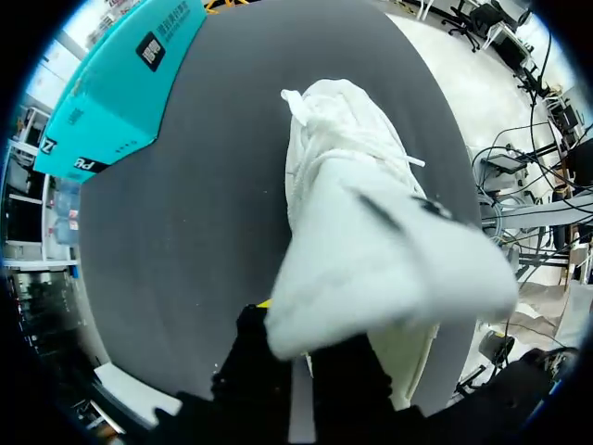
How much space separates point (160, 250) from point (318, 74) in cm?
28.3

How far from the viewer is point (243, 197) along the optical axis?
18.4 cm

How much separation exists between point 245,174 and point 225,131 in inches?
2.40

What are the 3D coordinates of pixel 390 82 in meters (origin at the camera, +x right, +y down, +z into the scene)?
(0.115, -0.173, 0.187)

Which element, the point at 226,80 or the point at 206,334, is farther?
the point at 226,80

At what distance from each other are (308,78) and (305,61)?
0.118 feet

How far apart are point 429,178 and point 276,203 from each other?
16.5cm

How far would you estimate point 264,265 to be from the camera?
178 mm

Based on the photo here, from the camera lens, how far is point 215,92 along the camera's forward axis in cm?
19.7

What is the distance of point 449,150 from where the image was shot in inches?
6.98

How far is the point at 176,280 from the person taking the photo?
7.11 inches

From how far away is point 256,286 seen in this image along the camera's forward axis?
0.176 m

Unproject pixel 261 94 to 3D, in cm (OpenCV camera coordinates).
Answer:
(-4.6, -14.5, 19.2)

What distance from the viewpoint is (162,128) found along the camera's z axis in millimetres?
198

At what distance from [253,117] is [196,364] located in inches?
12.30

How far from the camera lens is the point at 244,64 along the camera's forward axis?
0.653ft

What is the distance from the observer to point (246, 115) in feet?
0.626

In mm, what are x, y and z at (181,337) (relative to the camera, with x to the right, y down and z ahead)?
(-150, 150, 175)
